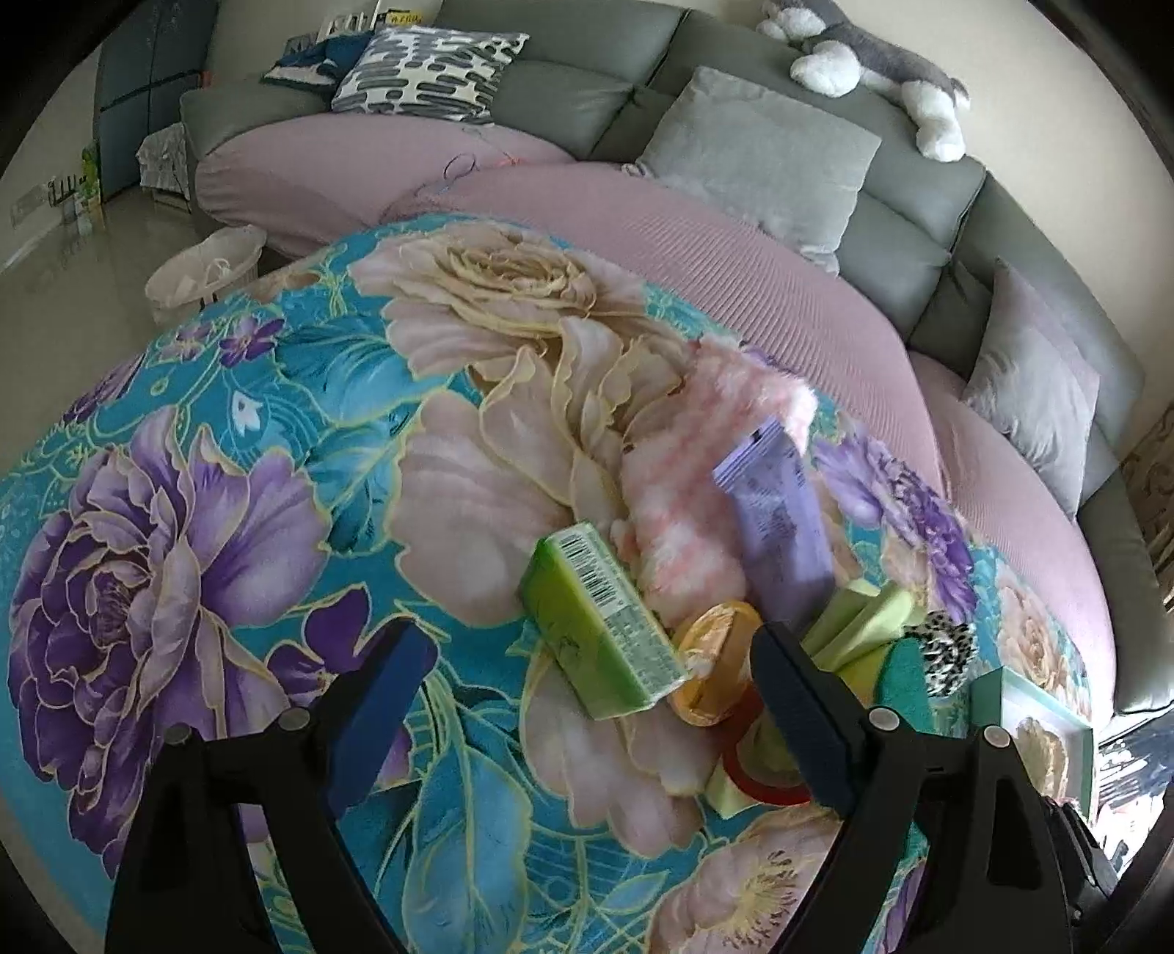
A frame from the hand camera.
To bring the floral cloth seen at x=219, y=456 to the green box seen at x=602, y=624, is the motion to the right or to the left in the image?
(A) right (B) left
(A) right
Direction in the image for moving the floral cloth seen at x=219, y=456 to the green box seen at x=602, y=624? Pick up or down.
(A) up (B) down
(B) down
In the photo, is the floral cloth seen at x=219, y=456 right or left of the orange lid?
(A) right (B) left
(B) left
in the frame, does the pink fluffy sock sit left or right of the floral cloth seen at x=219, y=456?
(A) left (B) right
(B) right
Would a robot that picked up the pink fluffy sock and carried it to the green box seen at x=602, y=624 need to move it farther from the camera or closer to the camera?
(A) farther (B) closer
(B) closer
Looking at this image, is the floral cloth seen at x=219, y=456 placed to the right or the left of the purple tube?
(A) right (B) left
(B) left
